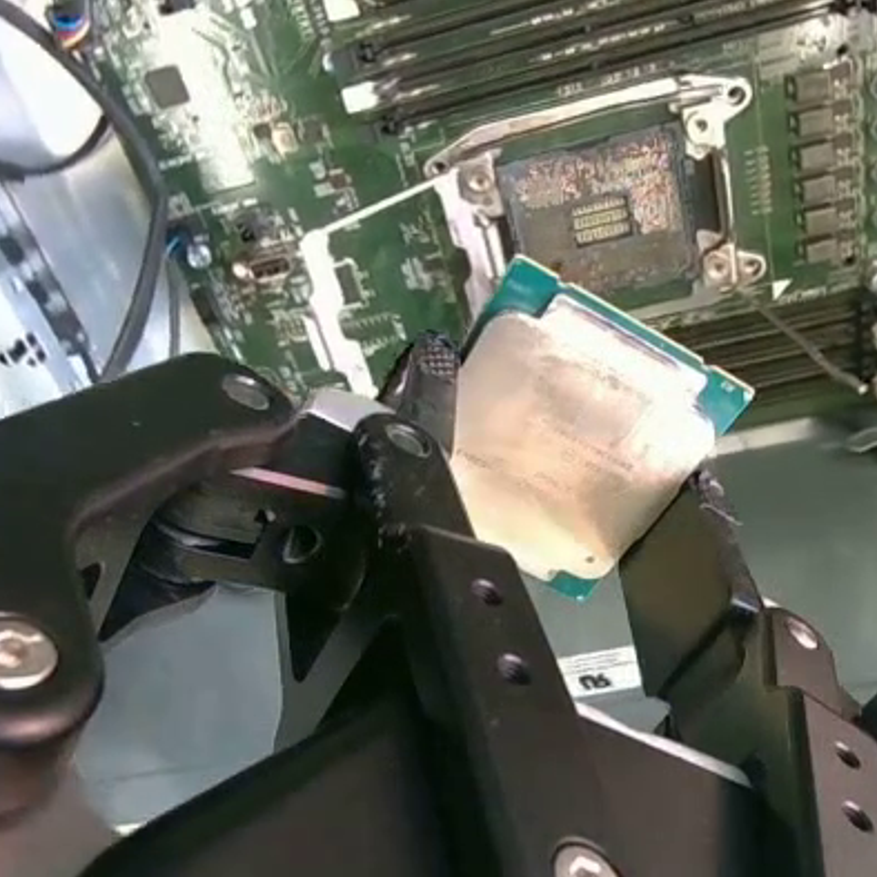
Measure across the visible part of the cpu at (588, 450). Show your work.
True size ≈ 4.1 cm
Endpoints: (457, 374), (671, 498)
Size in pixels = √((671 - 457)² + (498 - 374)²) = 247 px
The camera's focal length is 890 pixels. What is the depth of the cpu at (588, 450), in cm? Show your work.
Depth = focal length · true size / size in pixels = 890 · 4.1 / 247 = 14.8 cm
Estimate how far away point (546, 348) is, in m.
0.134
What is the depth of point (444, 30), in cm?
25.5
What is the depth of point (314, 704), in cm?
9.7
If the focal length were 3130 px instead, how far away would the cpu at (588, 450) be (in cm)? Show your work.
Depth = focal length · true size / size in pixels = 3130 · 4.1 / 247 = 52.0 cm
